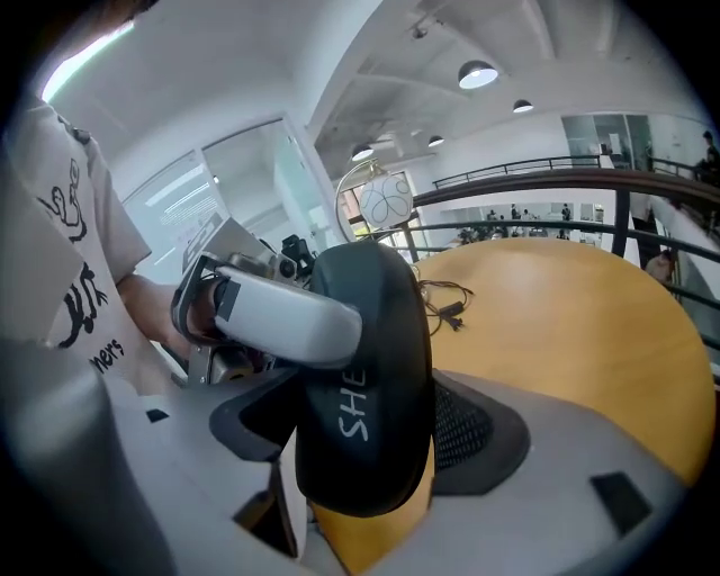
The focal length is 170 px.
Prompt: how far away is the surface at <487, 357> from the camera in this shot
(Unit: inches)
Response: around 10.5 inches

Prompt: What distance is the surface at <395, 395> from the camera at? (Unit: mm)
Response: around 79 millimeters

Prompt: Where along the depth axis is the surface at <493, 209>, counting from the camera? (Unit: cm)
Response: around 407.5 centimeters

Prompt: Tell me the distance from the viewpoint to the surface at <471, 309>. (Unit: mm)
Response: around 379 millimeters

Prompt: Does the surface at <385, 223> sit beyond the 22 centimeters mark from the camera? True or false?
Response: true

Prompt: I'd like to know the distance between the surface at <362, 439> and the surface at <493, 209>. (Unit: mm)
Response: around 6108 millimeters

